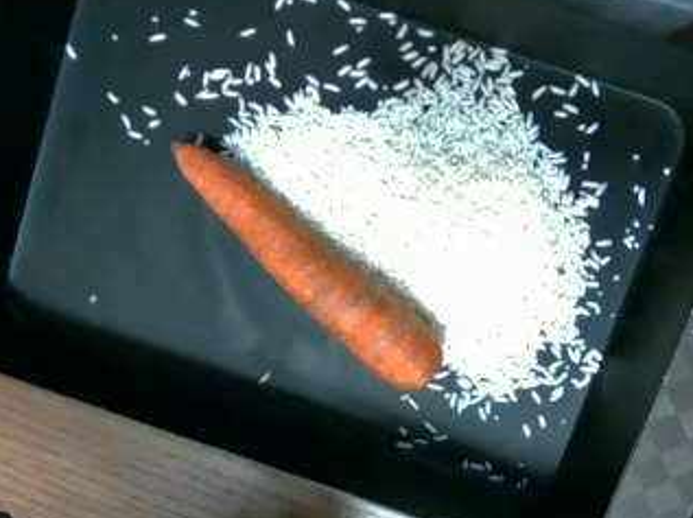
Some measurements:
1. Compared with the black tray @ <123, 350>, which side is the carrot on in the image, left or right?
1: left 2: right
2
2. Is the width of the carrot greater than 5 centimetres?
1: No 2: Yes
1
